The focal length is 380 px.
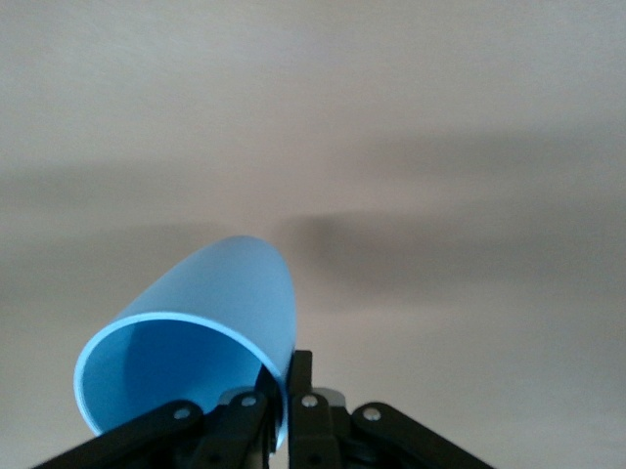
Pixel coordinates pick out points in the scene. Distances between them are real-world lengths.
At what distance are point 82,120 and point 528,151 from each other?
342 mm

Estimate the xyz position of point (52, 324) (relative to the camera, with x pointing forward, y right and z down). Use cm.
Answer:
(36.5, -25.7, 8.7)

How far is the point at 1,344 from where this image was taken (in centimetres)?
37.7

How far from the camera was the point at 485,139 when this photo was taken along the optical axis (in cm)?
28.2

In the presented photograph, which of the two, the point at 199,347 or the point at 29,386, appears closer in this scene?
the point at 199,347

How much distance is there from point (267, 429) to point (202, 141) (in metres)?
0.230

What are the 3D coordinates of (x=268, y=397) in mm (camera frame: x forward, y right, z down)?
(125, -16, 54)

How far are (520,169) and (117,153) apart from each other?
1.034 feet

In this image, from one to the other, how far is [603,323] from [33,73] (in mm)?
513

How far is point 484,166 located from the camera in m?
0.290

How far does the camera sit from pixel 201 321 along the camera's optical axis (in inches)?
4.69

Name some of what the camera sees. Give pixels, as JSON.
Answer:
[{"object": "sky-blue cup", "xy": [201, 327]}]

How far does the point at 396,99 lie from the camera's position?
10.79 inches

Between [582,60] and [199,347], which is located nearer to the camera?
[199,347]

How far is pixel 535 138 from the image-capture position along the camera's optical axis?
0.280 meters

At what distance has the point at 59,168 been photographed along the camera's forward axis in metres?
0.305

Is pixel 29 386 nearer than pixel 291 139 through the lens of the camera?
No

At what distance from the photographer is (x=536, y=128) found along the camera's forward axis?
277 millimetres
